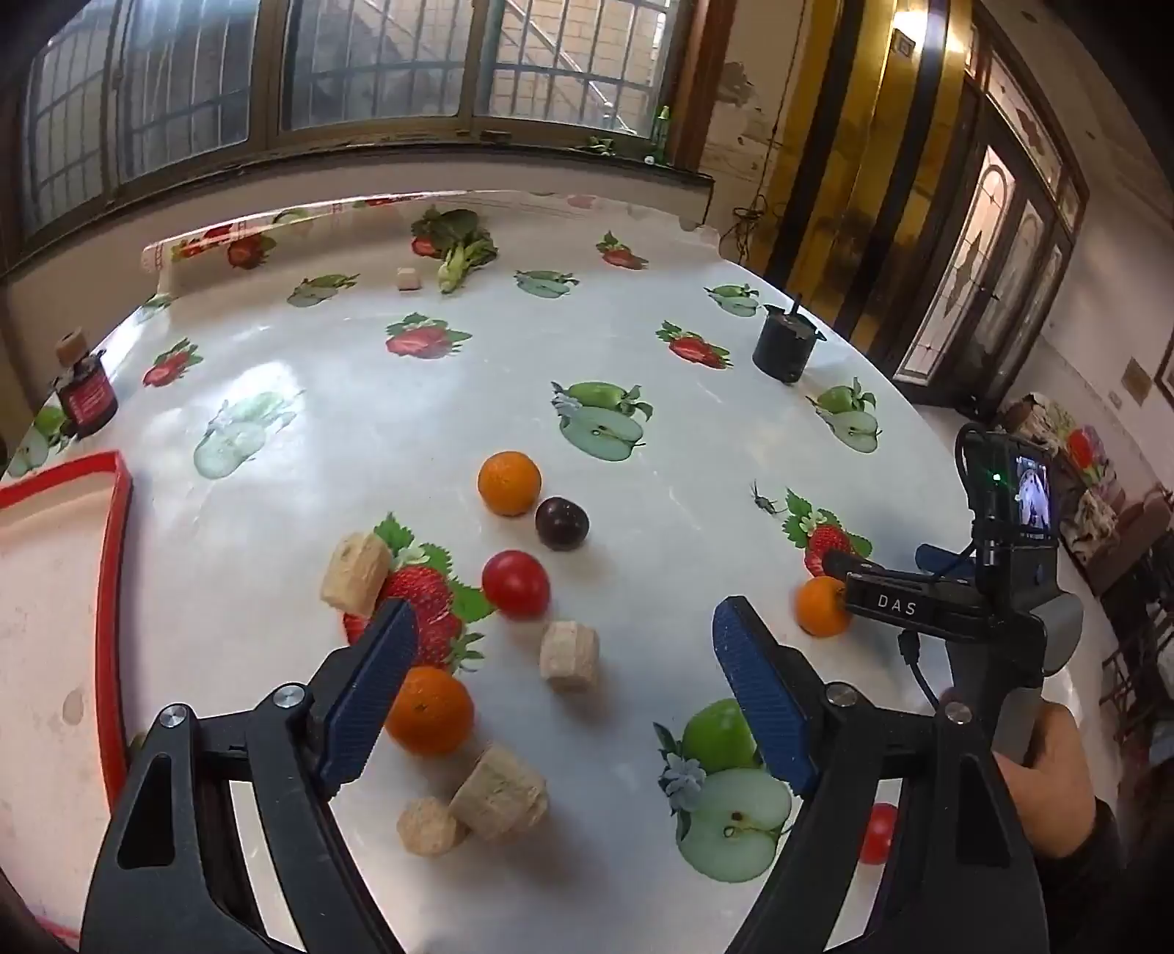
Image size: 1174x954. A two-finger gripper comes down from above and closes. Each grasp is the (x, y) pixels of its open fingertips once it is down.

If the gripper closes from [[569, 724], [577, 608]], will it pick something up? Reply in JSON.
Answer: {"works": true}

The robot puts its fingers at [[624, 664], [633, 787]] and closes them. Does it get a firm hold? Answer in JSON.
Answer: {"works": false, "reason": "misses"}

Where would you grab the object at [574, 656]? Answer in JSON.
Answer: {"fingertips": [[515, 652], [615, 674]]}

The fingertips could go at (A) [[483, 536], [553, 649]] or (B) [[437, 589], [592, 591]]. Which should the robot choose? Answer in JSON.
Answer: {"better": "B", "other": "blocked"}

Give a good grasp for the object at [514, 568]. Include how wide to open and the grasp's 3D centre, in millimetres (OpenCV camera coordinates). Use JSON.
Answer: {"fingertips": [[460, 584], [570, 598]], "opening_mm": 53, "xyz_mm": [-23, 53, 211]}

